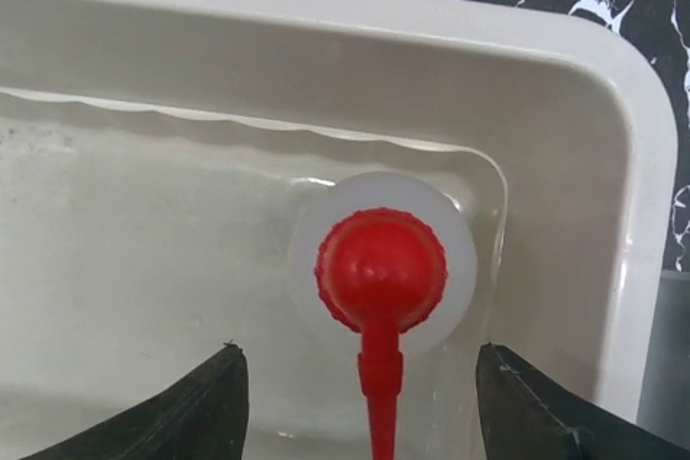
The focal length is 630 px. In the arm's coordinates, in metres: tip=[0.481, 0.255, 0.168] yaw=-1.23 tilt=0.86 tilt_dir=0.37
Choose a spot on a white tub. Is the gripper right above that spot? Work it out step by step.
White tub: pixel (62, 123)
Where the gripper would land: (360, 308)
Error right in the image ≈ -0.133 m
Error up in the image ≈ 0.084 m
Image right, in the arm's axes = (cos(yaw), sin(yaw)) = (cos(-1.23), sin(-1.23)) = (0.334, -0.942)
Image up, in the arm's axes = (-sin(yaw), cos(yaw)) = (0.942, 0.334)
Move = error right × image right + error up × image up = -0.133 × (0.334, -0.942) + 0.084 × (0.942, 0.334) = (0.035, 0.153) m
New position = tip + move = (0.481, 0.255) + (0.035, 0.153) = (0.516, 0.408) m
Length of the move = √(0.035² + 0.153²) = 0.157 m
Lined up (within 0.02 m)? 0.157 ≥ 0.02, so no
